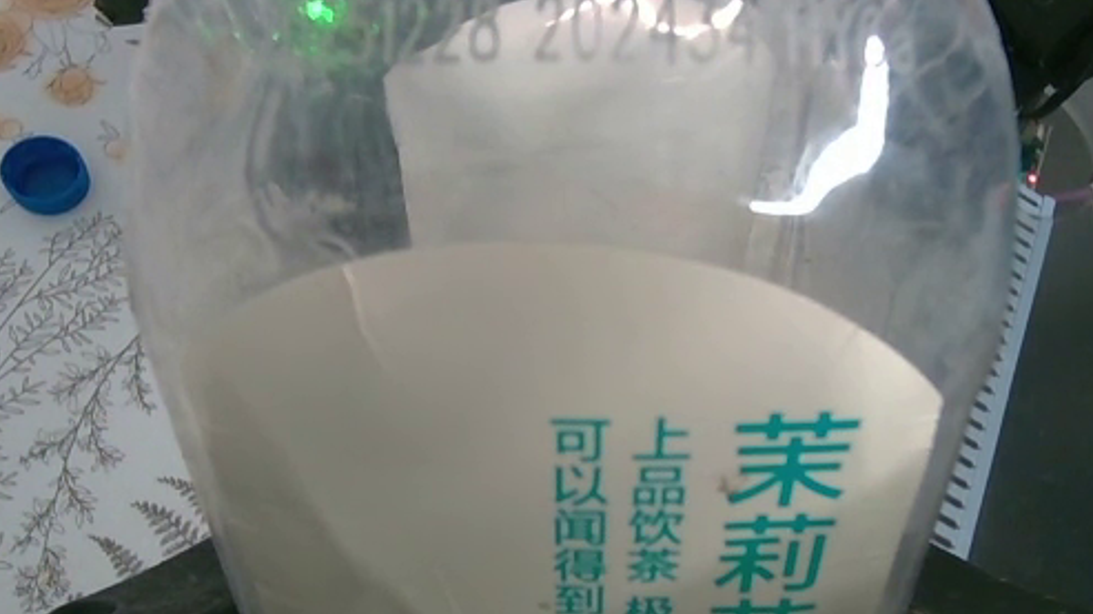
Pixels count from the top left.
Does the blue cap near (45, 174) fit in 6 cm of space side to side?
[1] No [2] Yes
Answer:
[2] Yes
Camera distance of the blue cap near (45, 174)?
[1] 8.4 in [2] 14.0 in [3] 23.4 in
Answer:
[2] 14.0 in
